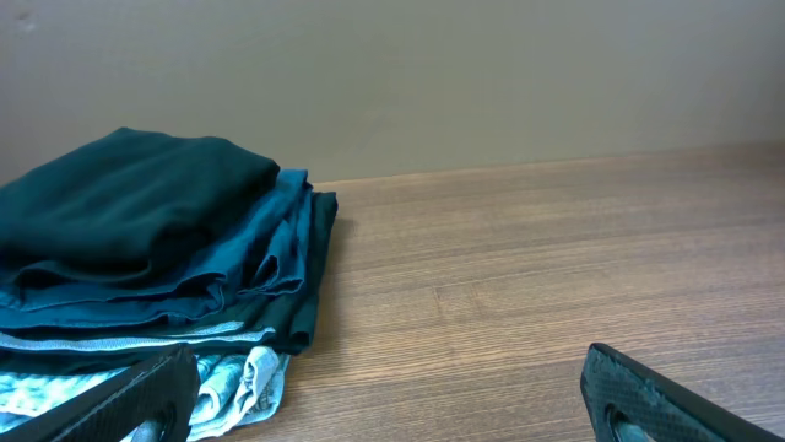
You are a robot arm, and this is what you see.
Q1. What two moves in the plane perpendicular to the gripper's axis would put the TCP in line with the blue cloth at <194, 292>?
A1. left 140 mm, down 96 mm

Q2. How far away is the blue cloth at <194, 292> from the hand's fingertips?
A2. 233 mm

